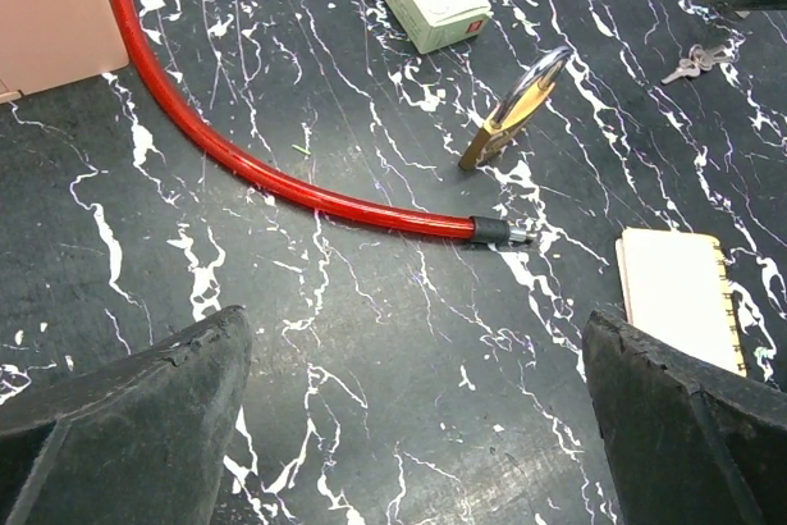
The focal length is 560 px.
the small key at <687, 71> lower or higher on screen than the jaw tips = higher
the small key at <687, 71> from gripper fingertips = 43.1 cm
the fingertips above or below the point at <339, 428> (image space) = above
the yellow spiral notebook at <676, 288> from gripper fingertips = 29.5 cm
